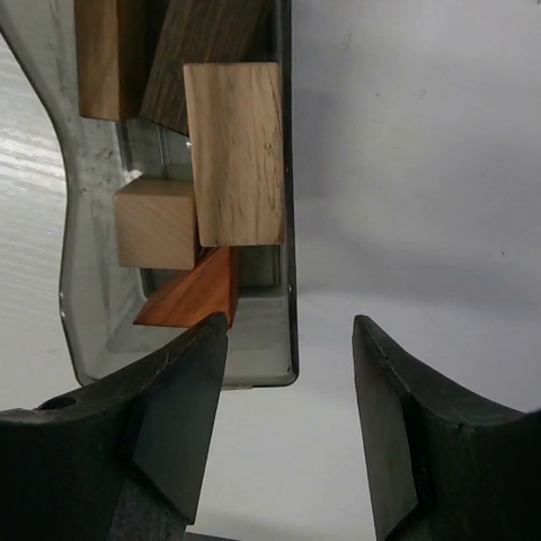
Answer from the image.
1. Suppose the small tan cube at pixel [157, 222] is slid to the right in the camera's view while the gripper stays still. Relative to the gripper, is the small tan cube at pixel [157, 222] moving toward it or away from it?
A) toward it
B) away from it
A)
2. From the camera's perspective, if the gripper moves sideways to knock the small tan cube at pixel [157, 222] aside, is the gripper side farthest from the small tan cube at pixel [157, 222] its right or left?
A) left
B) right
B)
